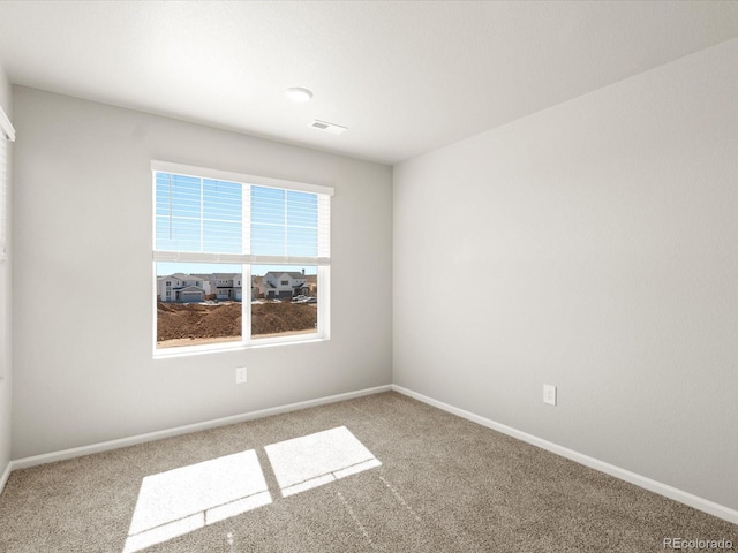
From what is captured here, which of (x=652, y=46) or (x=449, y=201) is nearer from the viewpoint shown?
(x=652, y=46)

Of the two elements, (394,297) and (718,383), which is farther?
(394,297)

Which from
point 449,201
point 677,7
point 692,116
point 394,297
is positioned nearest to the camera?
point 677,7

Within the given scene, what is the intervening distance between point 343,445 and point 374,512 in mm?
835

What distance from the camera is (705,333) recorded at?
2078 millimetres

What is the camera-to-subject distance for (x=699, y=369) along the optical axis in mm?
2098

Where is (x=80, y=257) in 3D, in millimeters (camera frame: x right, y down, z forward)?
(-1966, -129, 2672)

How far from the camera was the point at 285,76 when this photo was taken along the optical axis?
93.4 inches

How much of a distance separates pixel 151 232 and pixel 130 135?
27.8 inches

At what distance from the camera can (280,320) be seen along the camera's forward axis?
375cm

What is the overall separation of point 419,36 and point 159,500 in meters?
2.81

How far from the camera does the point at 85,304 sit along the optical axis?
2.69m

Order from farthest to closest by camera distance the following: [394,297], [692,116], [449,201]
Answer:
1. [394,297]
2. [449,201]
3. [692,116]

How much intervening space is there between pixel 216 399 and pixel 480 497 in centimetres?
215

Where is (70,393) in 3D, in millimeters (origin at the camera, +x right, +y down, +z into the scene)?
(-2008, 788, 2645)

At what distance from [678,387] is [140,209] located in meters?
3.64

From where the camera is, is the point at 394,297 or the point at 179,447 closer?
the point at 179,447

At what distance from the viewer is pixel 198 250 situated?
10.4 feet

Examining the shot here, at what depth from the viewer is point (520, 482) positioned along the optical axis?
234 centimetres

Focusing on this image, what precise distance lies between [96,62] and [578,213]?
3.09 metres

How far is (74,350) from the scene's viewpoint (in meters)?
2.65

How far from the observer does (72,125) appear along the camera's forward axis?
2.64 m

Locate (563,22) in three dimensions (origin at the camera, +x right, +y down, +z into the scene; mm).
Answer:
(920, -1203, 1858)
